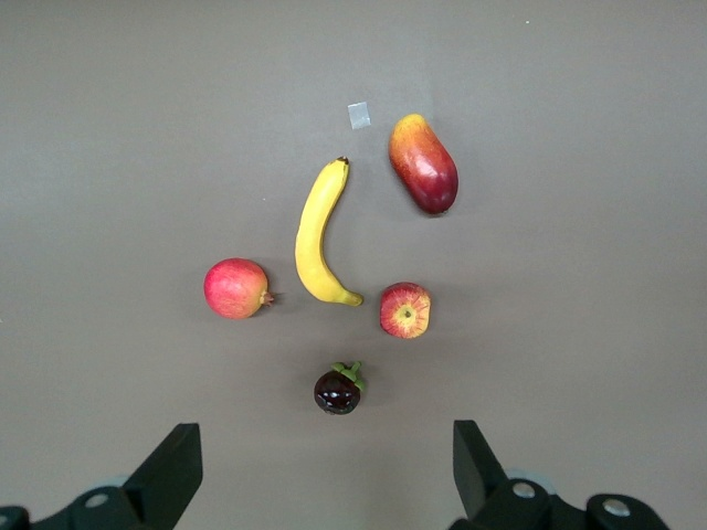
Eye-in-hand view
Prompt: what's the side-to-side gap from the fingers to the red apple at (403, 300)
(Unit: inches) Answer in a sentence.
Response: The side offset from the fingertips to the red apple at (403, 300) works out to 2.6 in to the right.

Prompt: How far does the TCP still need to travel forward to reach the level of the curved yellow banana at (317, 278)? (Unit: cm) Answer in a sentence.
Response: In the gripper's forward direction, the gap from the tips to the curved yellow banana at (317, 278) measures 38.1 cm.

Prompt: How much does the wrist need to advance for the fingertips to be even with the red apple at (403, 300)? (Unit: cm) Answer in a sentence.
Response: The red apple at (403, 300) lies ahead of the gripper tips, along the gripper axis, by 34.9 cm.

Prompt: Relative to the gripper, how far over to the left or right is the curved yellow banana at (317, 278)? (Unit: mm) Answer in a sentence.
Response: The left/right gap between the gripper fingers and the curved yellow banana at (317, 278) measures 40 mm to the left.

